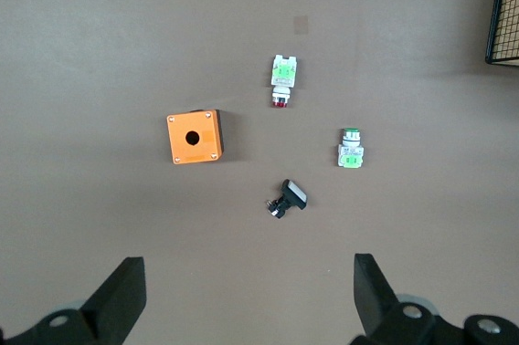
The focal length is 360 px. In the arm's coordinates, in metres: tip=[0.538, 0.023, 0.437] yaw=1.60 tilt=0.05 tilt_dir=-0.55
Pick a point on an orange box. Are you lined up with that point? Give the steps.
Orange box: at (195, 132)
Spot straight below the gripper: (275, 132)
Offset right in the image ≈ -0.122 m
Offset up in the image ≈ 0.011 m
Image right, in the arm's axes = (cos(yaw), sin(yaw)) = (cos(1.60), sin(1.60)) = (-0.029, 1.000)
Image up, in the arm's axes = (-sin(yaw), cos(yaw)) = (-1.000, -0.029)
Move = offset right · image right + offset up · image up = -0.122 · (-0.029, 1.000) + 0.011 · (-1.000, -0.029) = (-0.007, -0.122) m
New position = tip + move = (0.538, 0.023) + (-0.007, -0.122) = (0.531, -0.099) m
Distance to move = √((-0.007)² + (-0.122)²) = 0.122 m
Lined up (within 0.02 m)? 0.122 ≥ 0.02, so no
